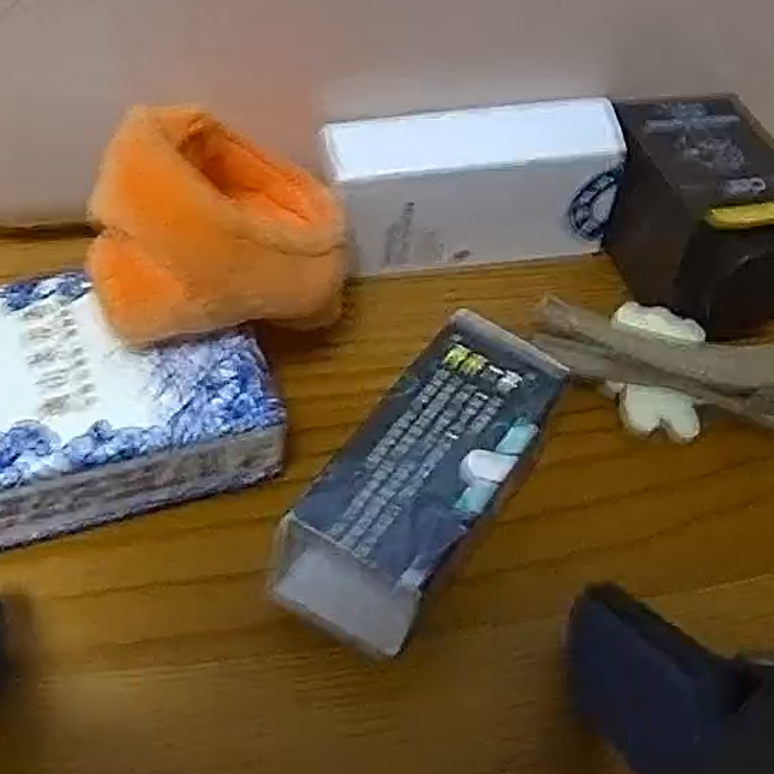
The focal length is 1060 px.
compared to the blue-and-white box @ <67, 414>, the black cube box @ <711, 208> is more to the right in this shot.
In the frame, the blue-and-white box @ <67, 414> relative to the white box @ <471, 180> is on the left.
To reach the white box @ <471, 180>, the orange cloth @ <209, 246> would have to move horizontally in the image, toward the right.
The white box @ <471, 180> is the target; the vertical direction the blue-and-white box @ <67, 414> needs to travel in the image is up.
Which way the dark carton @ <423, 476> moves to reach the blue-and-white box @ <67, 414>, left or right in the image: left.
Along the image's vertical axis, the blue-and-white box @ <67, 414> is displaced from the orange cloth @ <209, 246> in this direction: down.
